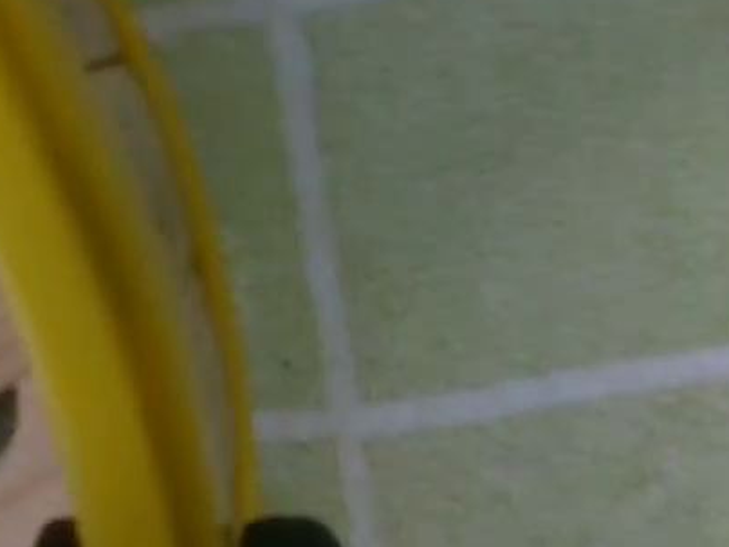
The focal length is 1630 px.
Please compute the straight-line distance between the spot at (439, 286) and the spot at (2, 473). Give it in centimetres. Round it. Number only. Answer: 4
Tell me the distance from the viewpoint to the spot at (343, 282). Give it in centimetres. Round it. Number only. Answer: 15
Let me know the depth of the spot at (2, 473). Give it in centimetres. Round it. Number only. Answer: 13
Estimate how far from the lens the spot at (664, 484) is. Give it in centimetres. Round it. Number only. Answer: 15
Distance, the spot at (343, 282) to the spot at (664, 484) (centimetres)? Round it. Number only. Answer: 3
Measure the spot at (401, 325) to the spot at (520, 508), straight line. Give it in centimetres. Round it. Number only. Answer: 2
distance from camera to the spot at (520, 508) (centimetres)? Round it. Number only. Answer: 15
